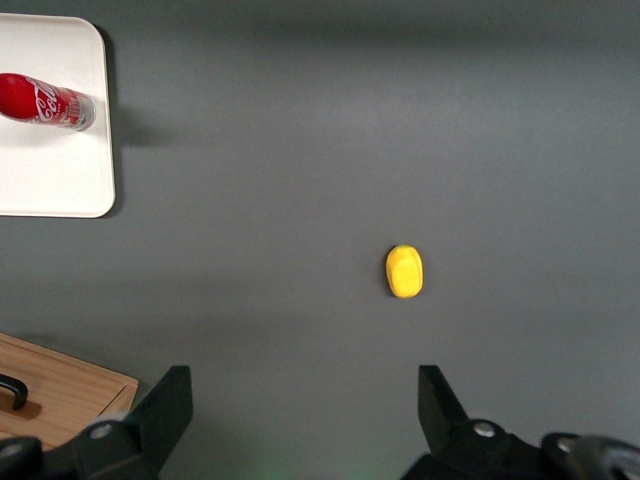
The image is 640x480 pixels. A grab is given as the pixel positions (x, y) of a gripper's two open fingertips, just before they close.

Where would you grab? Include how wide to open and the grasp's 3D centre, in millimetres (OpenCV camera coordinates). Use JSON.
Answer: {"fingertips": [[378, 270], [425, 267]], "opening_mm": 71, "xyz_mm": [117, 43, 584]}

